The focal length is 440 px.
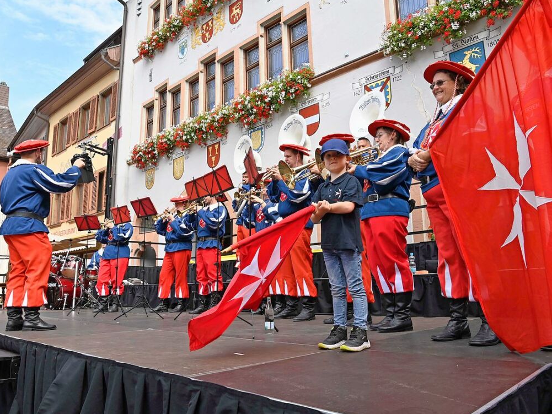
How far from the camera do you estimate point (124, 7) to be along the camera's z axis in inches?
758

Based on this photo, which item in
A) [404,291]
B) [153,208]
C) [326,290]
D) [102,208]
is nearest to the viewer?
[404,291]

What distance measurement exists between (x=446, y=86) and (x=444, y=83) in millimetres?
32

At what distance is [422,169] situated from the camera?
369 cm

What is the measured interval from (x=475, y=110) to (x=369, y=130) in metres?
1.97

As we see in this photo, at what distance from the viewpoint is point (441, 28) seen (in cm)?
831

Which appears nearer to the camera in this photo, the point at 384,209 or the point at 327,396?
the point at 327,396

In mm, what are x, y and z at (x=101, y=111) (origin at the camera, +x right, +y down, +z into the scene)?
(-7846, -4296, 19784)

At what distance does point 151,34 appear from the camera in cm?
1691

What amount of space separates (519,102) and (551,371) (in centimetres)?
159

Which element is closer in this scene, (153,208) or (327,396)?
(327,396)

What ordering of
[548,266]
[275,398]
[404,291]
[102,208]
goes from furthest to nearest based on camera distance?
[102,208], [404,291], [548,266], [275,398]

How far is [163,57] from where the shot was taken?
664 inches

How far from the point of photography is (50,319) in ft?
24.3

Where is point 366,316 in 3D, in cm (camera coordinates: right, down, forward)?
(72, 88, 350)

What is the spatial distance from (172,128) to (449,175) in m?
13.2

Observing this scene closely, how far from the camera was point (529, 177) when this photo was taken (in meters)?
2.63

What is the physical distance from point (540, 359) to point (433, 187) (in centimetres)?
168

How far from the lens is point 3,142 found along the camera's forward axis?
32.8m

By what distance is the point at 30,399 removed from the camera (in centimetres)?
380

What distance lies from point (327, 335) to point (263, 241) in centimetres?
127

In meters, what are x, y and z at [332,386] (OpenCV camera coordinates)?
(0.28, 0.90, 2.19)

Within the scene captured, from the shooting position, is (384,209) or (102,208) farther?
(102,208)
